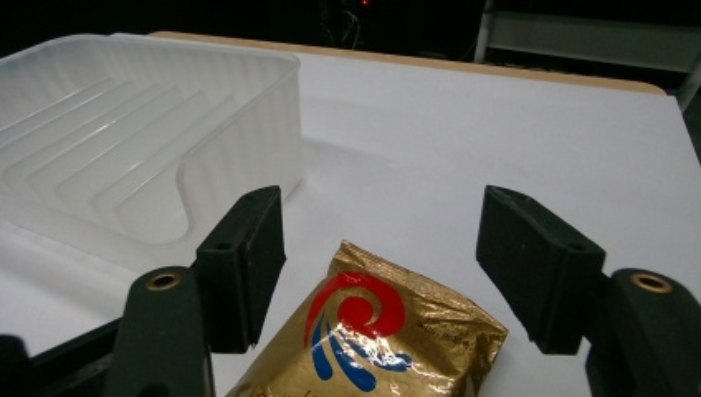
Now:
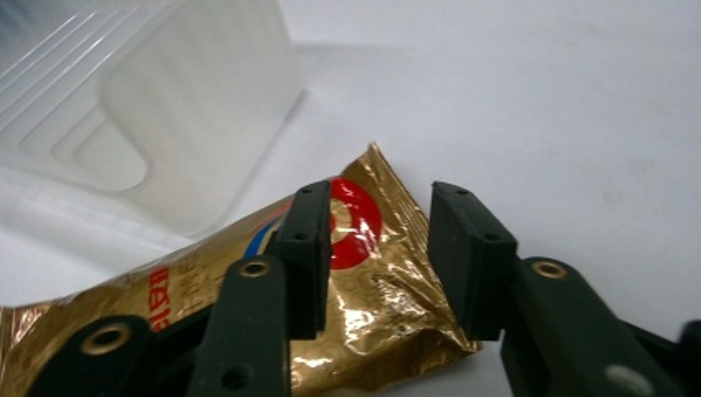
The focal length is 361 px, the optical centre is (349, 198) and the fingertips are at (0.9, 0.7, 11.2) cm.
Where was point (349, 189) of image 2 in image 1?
[354, 277]
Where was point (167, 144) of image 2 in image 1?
[207, 211]
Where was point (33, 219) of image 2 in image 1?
[14, 254]
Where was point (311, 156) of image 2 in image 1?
[305, 234]
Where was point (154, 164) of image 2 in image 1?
[194, 225]
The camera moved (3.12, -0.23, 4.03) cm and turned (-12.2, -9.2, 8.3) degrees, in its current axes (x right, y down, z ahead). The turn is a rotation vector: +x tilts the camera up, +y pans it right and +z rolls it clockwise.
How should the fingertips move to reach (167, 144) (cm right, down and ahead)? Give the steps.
Same point in image 1: (207, 211)
Lens distortion: small
Corrected for the turn = (207, 211) rotated by (12.2, 9.2, -8.3) degrees = (267, 150)
Parallax in x = 267 - 167 = 100 px
Pixels from centre = 267 - 349 = -82 px
Depth = (focal length × move right - pixels from centre × move ahead) / parallax = (361 × 3.12 - (-82) × 4.03) / 100 = (1126.32 - (-330.46)) / 100 = 1456.78 / 100 = 14.6 cm
Right of the camera = (x - centre x) × depth / focal length = (167 - 349) × 14.6 / 361 = -7.4 cm
Down from the camera = (y - centre y) × depth / focal length = (144 - 198) × 14.6 / 361 = -2.2 cm
From the fingertips = (right, down, depth) - fingertips = (-7.4, -2.2, 14.6) - (0.9, 0.7, 11.2) = (-8.3, -2.9, 3.4) cm
Between the fingers? no
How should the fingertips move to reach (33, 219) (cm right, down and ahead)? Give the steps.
Same point in image 1: (14, 254)
Lens distortion: small
Corrected for the turn = (14, 254) rotated by (12.2, 9.2, -8.3) degrees = (118, 212)
Parallax in x = 118 - 33 = 85 px
Pixels from centre = 118 - 349 = -231 px
Depth = (focal length × move right - pixels from centre × move ahead) / parallax = (361 × 3.12 - (-231) × 4.03) / 85 = (1126.32 - (-930.93)) / 85 = 2057.25 / 85 = 24.2 cm
Right of the camera ≈ -21.4 cm
Down from the camera ≈ 1.4 cm
From the fingertips = (right, down, depth) - fingertips = (-21.4, 1.4, 24.2) - (0.9, 0.7, 11.2) = (-22.3, 0.7, 13.0) cm
Between the fingers? no
